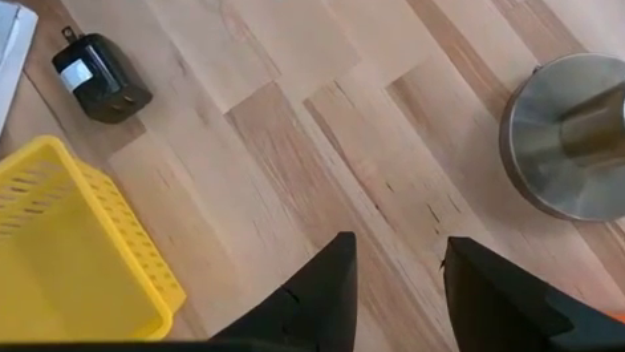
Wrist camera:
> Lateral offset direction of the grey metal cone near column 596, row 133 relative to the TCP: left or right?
Right
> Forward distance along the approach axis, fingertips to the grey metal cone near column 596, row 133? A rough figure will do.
4 inches
